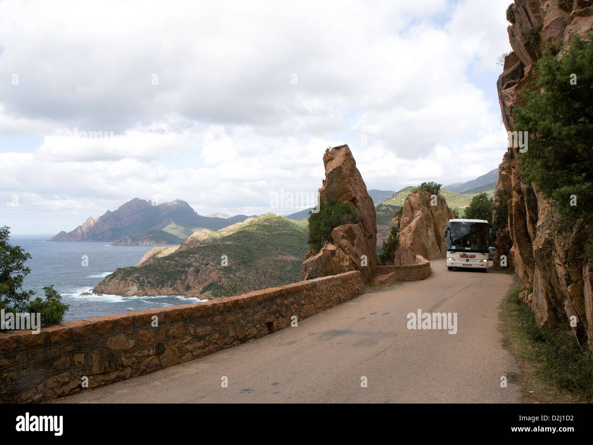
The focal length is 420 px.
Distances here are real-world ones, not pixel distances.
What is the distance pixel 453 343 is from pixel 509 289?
1145 cm

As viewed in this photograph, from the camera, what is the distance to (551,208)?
26.3ft

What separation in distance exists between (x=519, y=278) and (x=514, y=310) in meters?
4.27

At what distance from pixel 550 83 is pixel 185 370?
745cm

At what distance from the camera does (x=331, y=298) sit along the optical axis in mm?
13762

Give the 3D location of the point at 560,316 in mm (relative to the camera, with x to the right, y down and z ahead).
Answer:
(5293, 1878, 8513)

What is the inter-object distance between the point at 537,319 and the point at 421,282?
473 inches

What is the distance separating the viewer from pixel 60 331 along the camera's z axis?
5.45 meters

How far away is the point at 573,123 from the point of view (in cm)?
652

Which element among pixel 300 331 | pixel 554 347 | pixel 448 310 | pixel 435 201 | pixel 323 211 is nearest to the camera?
pixel 554 347

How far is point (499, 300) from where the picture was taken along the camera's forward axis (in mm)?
15279

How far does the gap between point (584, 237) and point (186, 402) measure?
627cm

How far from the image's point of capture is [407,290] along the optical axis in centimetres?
1818

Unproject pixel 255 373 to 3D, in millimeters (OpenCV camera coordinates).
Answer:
(-650, 2363, 6654)

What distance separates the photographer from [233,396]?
556cm

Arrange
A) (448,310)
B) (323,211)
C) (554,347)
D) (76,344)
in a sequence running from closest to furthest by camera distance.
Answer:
(76,344) → (554,347) → (448,310) → (323,211)

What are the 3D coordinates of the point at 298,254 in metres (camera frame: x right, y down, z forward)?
(0.28, 4.94, 64.75)

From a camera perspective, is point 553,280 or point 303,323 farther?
point 303,323

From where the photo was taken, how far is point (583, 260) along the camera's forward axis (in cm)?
644

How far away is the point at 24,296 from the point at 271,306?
524cm

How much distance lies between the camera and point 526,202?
1106cm

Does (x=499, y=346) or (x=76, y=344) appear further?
(x=499, y=346)

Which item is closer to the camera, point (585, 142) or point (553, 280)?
point (585, 142)
